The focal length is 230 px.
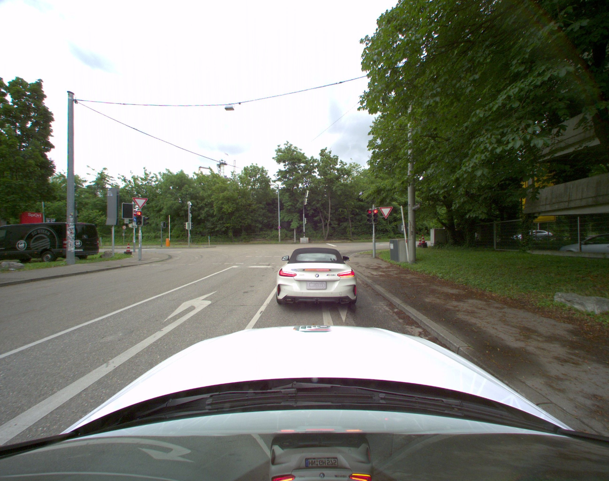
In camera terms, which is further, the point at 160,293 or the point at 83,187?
the point at 83,187

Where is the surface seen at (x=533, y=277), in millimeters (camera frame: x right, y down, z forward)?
(6180, 1030, 6265)

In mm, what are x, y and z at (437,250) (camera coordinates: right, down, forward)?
(9340, 784, 16559)

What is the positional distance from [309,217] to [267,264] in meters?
31.6

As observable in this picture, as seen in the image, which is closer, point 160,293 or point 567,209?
point 160,293

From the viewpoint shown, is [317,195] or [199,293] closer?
[199,293]

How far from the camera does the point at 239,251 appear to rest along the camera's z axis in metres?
22.9

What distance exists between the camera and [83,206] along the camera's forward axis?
4611 centimetres

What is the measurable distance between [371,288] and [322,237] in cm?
3438

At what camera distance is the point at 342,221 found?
154ft

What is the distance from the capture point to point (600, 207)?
31.0ft

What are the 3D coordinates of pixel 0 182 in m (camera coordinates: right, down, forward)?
(-22.96, -4.15, 16.96)

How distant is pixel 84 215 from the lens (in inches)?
1574

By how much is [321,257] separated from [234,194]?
38.5 metres

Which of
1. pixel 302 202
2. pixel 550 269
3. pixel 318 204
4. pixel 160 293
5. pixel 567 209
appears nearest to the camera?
pixel 160 293

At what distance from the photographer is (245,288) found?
708cm

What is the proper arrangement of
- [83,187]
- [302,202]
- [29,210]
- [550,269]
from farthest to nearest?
[83,187], [302,202], [29,210], [550,269]

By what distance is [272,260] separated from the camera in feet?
47.6

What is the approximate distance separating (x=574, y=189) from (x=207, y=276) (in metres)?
16.4

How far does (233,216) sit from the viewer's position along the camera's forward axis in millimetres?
38420

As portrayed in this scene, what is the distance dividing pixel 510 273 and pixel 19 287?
51.4 feet

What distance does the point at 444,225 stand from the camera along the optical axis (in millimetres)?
18496

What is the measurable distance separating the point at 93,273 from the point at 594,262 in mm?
20161
